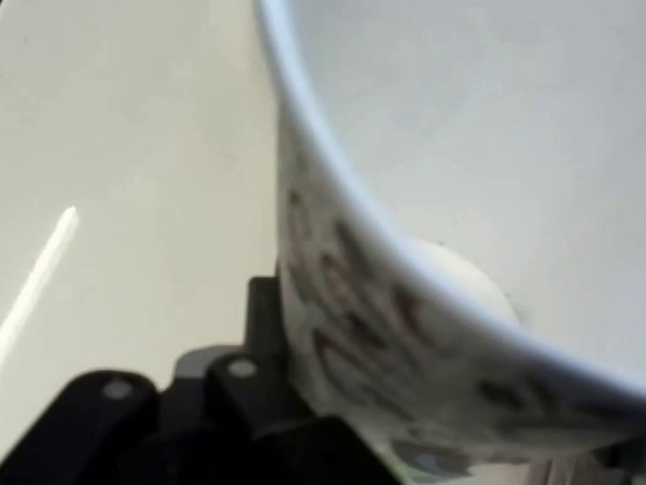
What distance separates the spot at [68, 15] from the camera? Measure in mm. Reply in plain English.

In this image, the depth of the spot at [68, 15] is roughly 276 millimeters.

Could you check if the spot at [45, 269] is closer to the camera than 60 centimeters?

yes

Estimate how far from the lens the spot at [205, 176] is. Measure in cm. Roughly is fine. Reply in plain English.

The spot at [205, 176] sits 31 centimeters from the camera.

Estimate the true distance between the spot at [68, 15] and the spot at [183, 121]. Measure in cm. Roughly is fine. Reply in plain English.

The distance from the spot at [68, 15] to the spot at [183, 121] is 6 centimeters.

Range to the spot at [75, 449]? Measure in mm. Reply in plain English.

The estimated depth of the spot at [75, 449] from the camera is 100 millimeters.

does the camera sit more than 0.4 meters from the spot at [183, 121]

no

